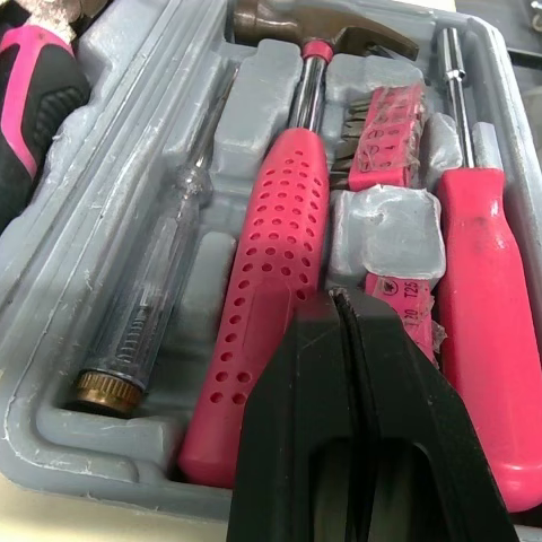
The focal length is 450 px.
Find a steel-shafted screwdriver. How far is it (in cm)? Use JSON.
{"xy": [490, 356], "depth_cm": 10.0}
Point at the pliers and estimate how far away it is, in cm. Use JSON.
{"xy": [38, 85], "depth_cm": 12.0}
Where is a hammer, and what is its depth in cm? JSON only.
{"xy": [277, 264], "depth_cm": 10.5}
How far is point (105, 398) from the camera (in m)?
0.086
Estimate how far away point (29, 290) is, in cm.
9.3
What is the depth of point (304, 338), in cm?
7.3
